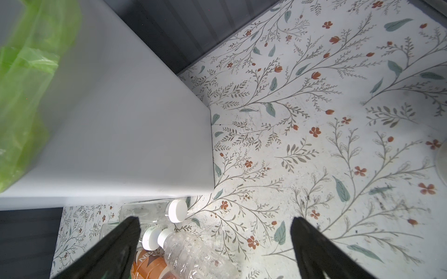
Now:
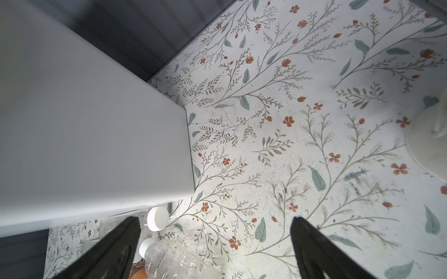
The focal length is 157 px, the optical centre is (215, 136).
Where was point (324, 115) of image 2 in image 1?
[352, 130]
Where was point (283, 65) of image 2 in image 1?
[312, 77]
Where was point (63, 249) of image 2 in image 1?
[76, 231]
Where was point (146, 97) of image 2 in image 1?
[181, 95]
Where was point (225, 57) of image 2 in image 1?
[253, 64]
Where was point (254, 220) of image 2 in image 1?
[274, 222]
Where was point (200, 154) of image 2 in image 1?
[221, 154]
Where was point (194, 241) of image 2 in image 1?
[211, 236]
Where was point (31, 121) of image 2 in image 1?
[100, 108]
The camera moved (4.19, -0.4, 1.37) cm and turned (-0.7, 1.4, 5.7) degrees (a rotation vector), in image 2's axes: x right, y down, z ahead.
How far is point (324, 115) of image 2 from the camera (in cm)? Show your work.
Match in image 1: (352, 130)
Lens distortion: small
Without the rotation = (352, 130) rotated by (0.7, -1.4, -5.7) degrees = (344, 115)
Disparity in x = 344 - 324 = 20 px
Pixels from centre = 344 - 215 = 129 px
Depth = (focal length * move right - pixels from centre * move ahead) / disparity = (157 * 4.19 - 129 * 1.37) / 20 = (657.83 - 176.73) / 20 = 481.1 / 20 = 24.1 cm
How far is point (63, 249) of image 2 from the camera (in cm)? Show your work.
Match in image 1: (76, 231)
Lens distortion: small, but non-square pixels can throw off triangulation
Depth ~ 50.9 cm
